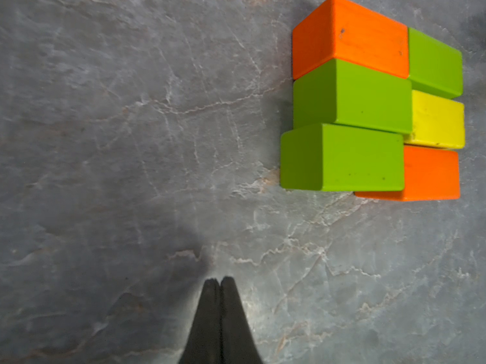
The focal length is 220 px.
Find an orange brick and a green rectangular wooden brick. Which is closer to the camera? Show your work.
Orange brick: pixel (345, 31), depth: about 10.6 cm
Green rectangular wooden brick: pixel (435, 61), depth: about 13.5 cm
Comparison: 10.6 < 13.5
Answer: orange brick
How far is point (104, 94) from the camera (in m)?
0.09
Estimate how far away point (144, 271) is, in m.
0.10
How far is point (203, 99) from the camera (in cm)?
11.0
